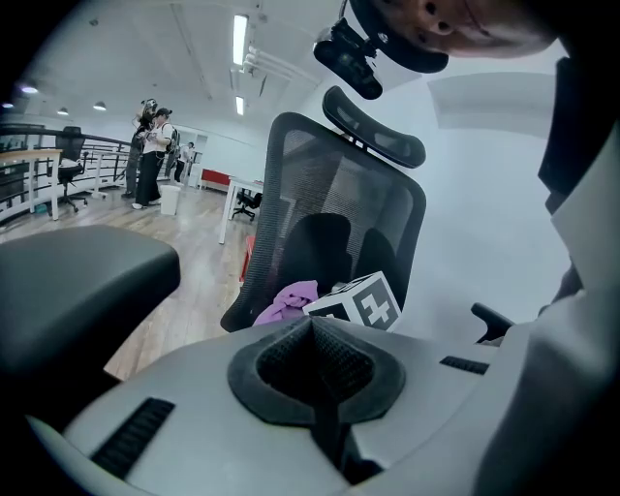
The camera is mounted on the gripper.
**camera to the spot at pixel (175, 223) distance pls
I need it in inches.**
Depth: 59.7 inches.

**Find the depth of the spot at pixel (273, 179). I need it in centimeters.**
The spot at pixel (273, 179) sits about 27.5 centimeters away.

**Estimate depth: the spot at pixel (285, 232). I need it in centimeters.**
Estimated at 27.9 centimeters.

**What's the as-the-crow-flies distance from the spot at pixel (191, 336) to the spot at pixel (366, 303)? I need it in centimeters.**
The distance is about 90.4 centimeters.

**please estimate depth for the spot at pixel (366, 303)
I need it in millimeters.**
About 135 millimeters from the camera.

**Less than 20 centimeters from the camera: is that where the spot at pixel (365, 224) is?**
No

